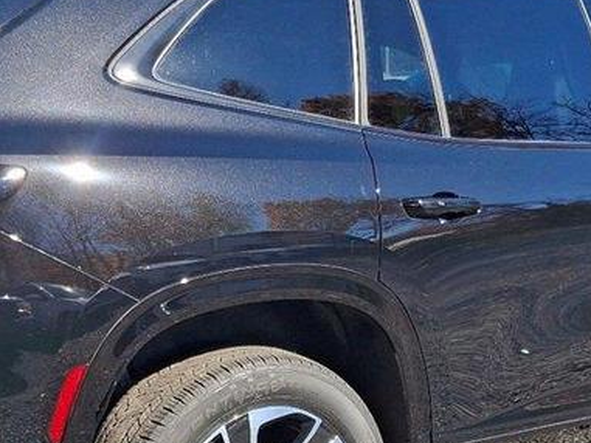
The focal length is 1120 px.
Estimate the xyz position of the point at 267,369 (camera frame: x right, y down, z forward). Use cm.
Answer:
(-7, 36, 269)

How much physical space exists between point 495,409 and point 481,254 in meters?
0.46

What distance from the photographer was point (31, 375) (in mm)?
2357

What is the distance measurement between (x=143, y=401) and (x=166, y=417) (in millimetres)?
71

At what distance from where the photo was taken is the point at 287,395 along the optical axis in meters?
2.71

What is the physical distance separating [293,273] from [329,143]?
381 mm

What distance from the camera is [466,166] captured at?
3.08 metres

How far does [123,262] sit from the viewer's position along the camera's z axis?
245 cm

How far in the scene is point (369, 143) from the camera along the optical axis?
2.94m

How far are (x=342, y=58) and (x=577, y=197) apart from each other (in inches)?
33.1

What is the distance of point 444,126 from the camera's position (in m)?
3.13

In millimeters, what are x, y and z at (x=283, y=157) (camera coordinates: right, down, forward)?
(-30, -157, 2757)

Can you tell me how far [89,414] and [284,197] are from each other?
2.28 ft

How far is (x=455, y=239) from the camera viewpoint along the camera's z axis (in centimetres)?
299

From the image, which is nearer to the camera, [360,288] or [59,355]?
[59,355]

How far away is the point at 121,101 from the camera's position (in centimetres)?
258

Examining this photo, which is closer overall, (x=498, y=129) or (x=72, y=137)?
(x=72, y=137)

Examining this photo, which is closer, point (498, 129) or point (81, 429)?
point (81, 429)

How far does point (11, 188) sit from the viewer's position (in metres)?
2.35

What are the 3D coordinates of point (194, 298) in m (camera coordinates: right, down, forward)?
(-0.23, 0.18, 2.55)

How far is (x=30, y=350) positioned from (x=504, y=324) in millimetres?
1383
